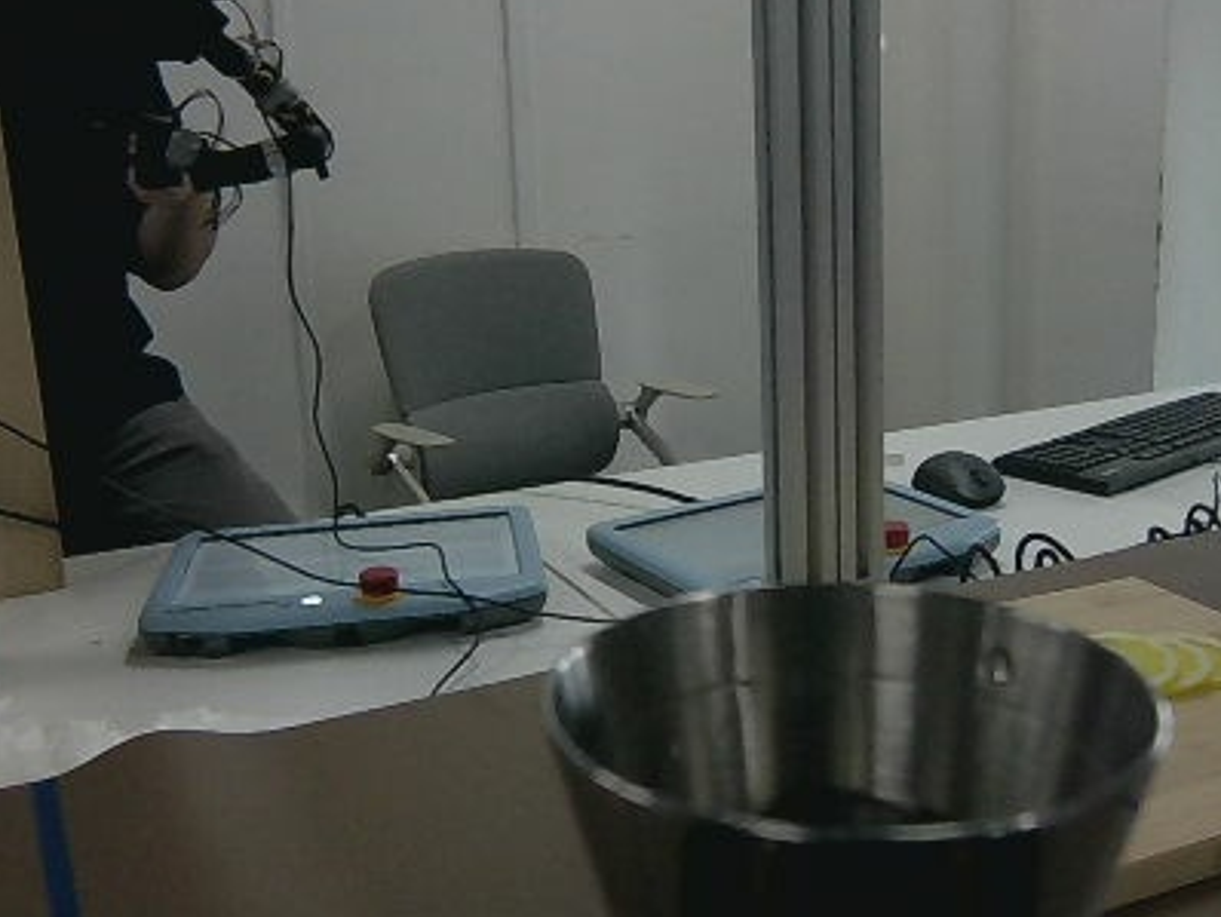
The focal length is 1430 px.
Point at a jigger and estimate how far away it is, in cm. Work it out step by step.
Location: (823, 878)
Opposite edges: (593, 861), (1115, 861)
Span in the image = 1115 - 593 = 522 px
True span ≈ 7.5 cm
Distance from the camera = focal length * true span / span in the image = 1430 * 7.5 / 522 = 20.5 cm
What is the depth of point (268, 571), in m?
1.126
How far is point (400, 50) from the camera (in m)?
2.532
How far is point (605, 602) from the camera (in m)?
1.128
